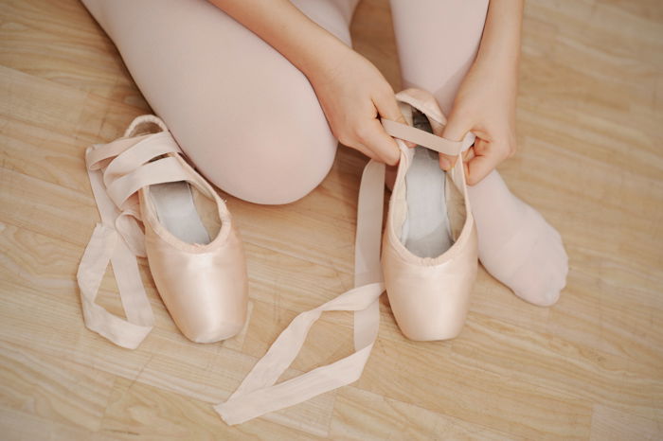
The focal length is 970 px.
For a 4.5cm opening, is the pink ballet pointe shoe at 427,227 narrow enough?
No
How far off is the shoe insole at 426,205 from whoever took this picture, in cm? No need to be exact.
~82cm
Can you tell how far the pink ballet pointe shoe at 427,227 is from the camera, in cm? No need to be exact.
~82cm
